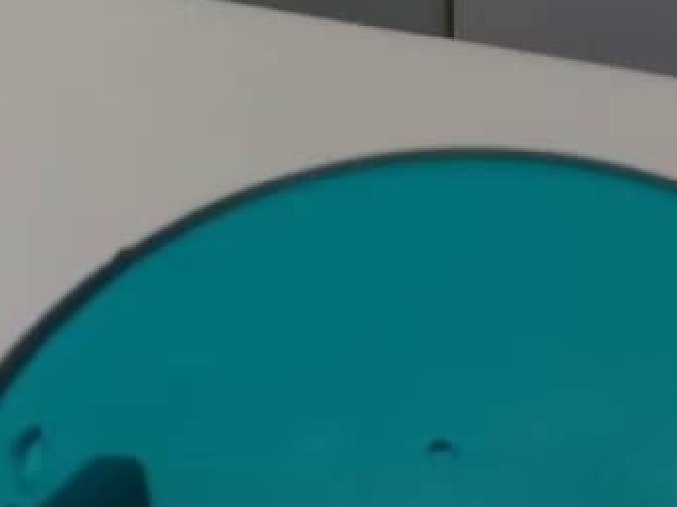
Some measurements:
Point (488, 99) has a depth from the camera of 270 mm.
Point (107, 172) appears at a camera distance of 268 mm.
The range from the camera to point (387, 107) is 272 mm.
Looking through the camera, point (50, 28) is about 295 mm away.
Point (595, 109) sits 266 mm from the camera.
Point (50, 28) and point (245, 77) are 51 mm apart.
